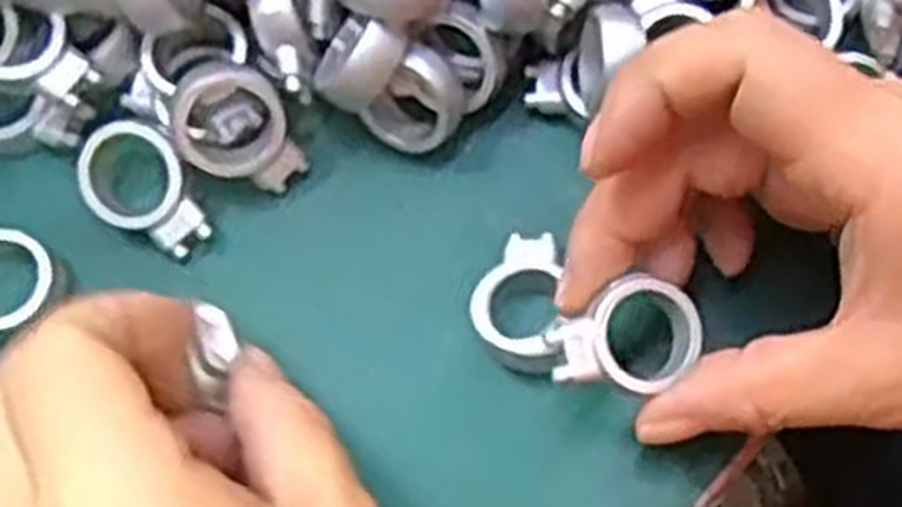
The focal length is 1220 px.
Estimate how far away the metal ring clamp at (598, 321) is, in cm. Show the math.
Edge pixels: (558, 336), (703, 336)
Real size ≈ 3.2 cm
Size in the image = 703 - 558 = 145 px
Depth = focal length × real size / size in the image = 1220 × 3.2 / 145 = 26.9 cm
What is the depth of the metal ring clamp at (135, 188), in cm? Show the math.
Edge pixels: (105, 122), (184, 260)
Real size ≈ 3.8 cm
Size in the image = √((184 - 105)² + (260 - 122)²) = 159 px
Depth = focal length × real size / size in the image = 1220 × 3.8 / 159 = 29.2 cm
